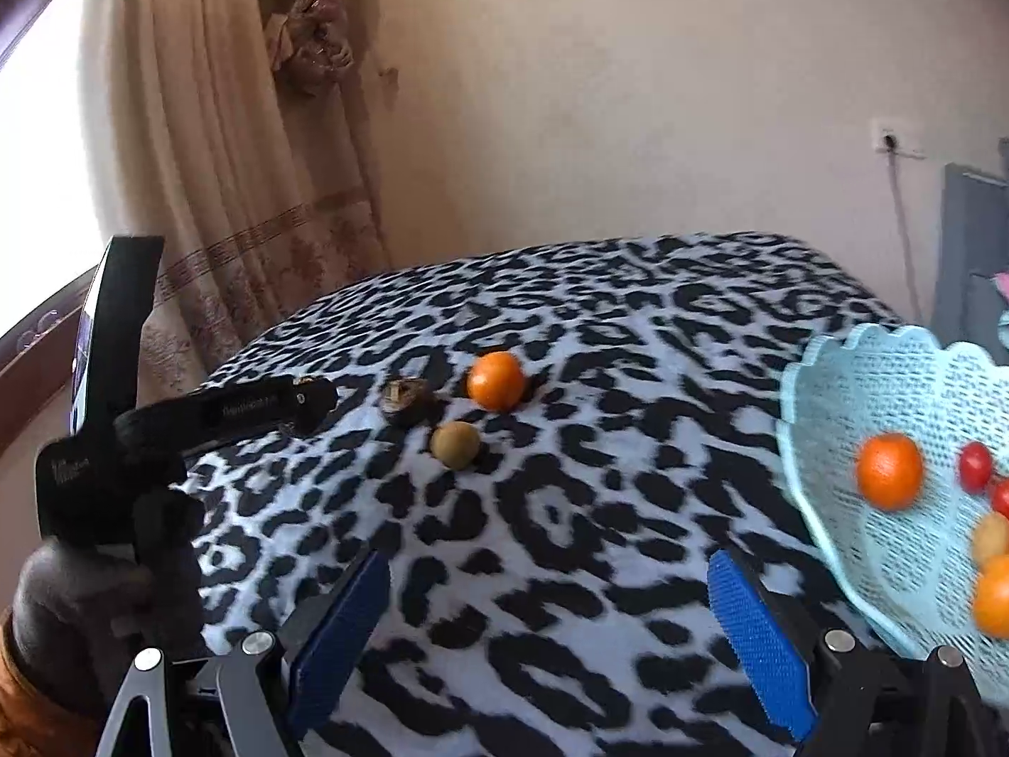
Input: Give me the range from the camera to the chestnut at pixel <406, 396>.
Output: 29 cm
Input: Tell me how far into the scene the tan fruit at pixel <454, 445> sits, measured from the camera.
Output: 24 cm
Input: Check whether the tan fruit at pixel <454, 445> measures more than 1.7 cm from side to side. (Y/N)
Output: Y
